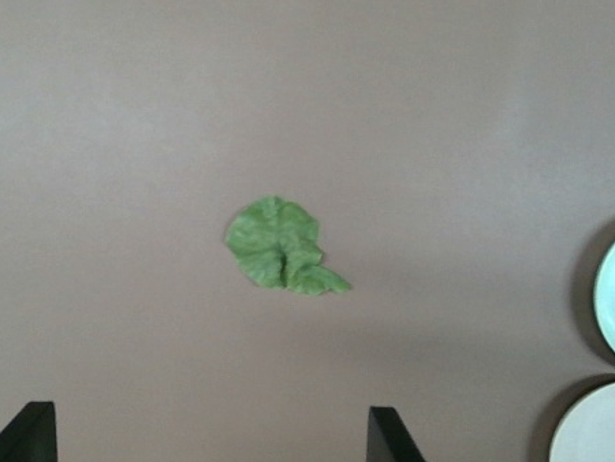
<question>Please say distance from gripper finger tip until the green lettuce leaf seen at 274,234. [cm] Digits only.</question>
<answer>44.8</answer>
